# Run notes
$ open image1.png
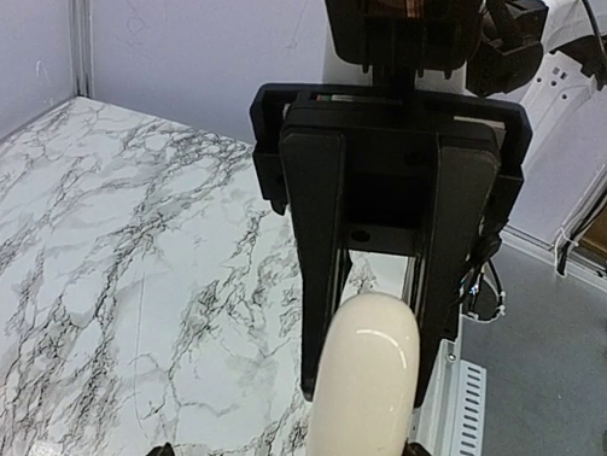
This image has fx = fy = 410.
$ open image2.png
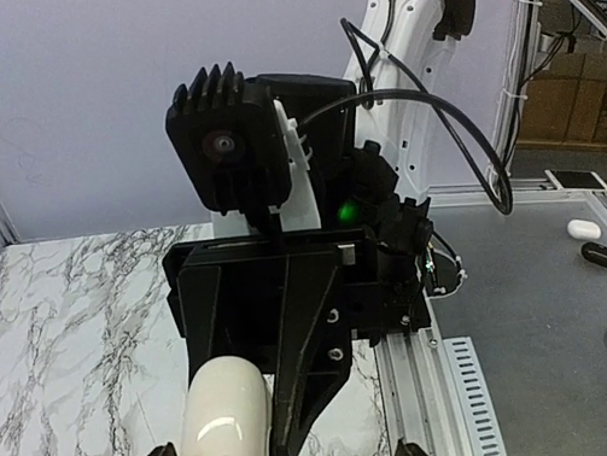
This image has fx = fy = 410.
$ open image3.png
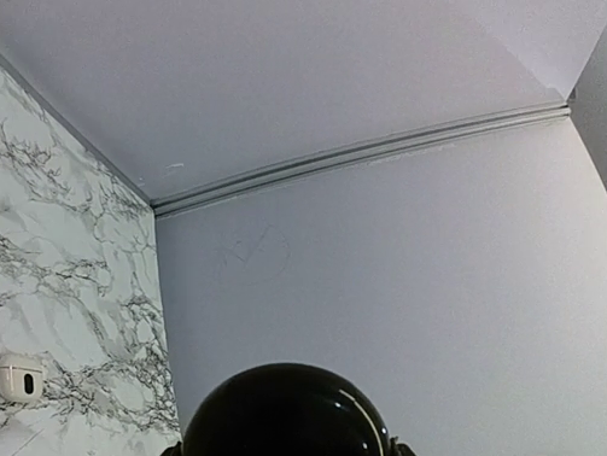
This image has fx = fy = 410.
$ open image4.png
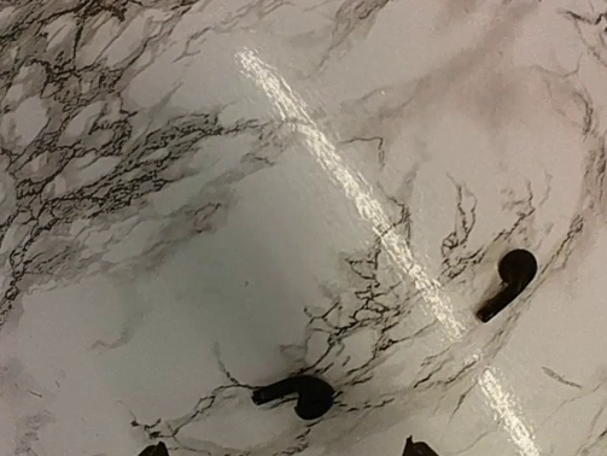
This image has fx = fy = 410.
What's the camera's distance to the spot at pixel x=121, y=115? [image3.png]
57.5 centimeters

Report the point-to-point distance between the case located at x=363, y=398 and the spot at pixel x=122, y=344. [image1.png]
35.7 centimeters

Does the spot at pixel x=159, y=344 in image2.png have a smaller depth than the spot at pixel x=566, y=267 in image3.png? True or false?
True

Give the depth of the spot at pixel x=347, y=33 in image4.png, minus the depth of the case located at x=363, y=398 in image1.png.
6.7 centimeters

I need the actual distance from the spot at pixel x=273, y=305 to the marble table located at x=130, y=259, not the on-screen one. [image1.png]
17.8 centimeters

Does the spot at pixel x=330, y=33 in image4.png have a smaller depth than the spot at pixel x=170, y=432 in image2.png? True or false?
True

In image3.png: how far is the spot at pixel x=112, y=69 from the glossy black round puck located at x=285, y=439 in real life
55.6 centimeters

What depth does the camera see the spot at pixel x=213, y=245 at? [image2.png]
18.9 centimeters

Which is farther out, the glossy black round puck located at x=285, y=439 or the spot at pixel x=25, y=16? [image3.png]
The spot at pixel x=25, y=16

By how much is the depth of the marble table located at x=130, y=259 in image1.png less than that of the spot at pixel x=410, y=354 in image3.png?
20.9 centimeters

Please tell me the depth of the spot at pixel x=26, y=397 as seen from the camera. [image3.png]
28.9 centimeters

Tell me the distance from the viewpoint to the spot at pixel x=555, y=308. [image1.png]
55.3 centimeters

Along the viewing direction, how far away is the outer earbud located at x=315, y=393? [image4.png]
15.3 centimeters

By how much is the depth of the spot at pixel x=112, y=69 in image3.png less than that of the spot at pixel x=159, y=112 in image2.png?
13.9 centimeters

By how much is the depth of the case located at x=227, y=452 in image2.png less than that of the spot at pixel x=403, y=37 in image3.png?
47.9 centimeters

